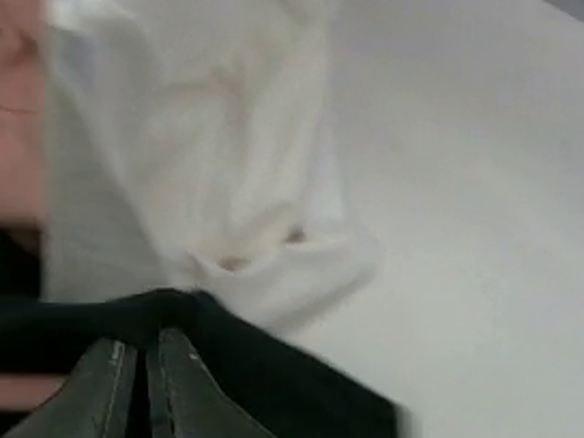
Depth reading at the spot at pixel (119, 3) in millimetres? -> 275 mm
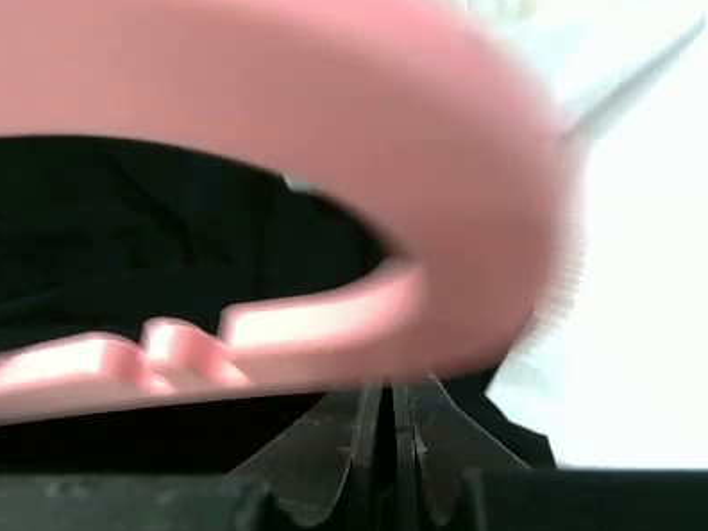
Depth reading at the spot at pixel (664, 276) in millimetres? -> 298 mm
